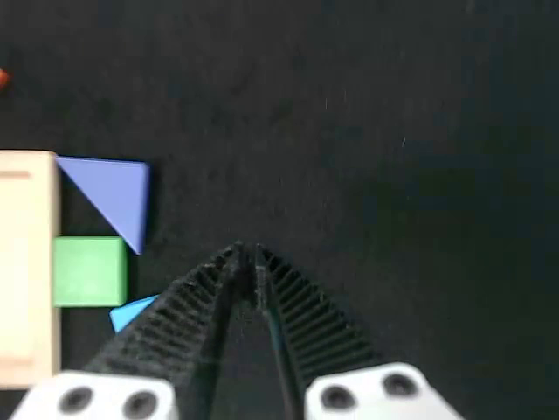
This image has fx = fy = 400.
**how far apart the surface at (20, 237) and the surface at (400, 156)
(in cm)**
That's roughly 20.3 cm.

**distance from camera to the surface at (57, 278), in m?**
Roughly 0.200 m.

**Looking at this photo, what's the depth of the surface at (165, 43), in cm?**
It's 21.0 cm away.

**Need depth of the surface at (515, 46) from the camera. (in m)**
Roughly 0.221 m from the viewpoint.

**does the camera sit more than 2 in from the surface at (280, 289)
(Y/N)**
Y.

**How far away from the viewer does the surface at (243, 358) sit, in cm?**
21.3 cm, roughly.

